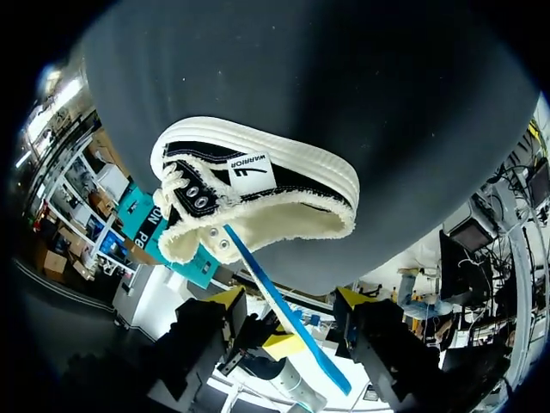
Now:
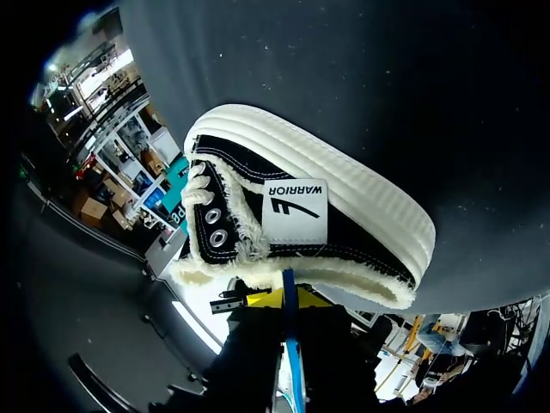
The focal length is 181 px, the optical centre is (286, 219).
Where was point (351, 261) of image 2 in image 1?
[295, 191]
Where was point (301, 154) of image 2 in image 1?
[248, 140]
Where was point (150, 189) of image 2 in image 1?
[103, 233]
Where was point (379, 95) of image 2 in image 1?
[292, 92]
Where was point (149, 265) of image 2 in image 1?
[120, 314]
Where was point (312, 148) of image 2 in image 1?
[255, 135]
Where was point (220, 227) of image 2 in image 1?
[200, 196]
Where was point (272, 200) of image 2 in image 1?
[234, 170]
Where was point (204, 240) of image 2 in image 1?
[191, 206]
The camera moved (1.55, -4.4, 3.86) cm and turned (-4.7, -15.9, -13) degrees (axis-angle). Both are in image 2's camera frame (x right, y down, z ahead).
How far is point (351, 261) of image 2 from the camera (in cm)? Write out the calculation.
Match in image 1: (295, 191)
Lens distortion: small
Without the rotation = (295, 191) rotated by (4.7, 15.9, 13) degrees = (356, 182)
Disparity in y = 182 - 261 = -79 px
Pixels from centre = 182 - 219 = -37 px
Depth = (focal length * move down - pixels from centre * move ahead) / disparity = (181 * (-4.4) - (-37) * 3.86) / (-79) = (-796.4 - (-142.82)) / (-79) = -653.58 / (-79) = 8.3 cm
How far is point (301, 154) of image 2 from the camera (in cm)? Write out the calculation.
Match in image 1: (248, 140)
Lens distortion: too large to triangulate
Depth: about 10.3 cm
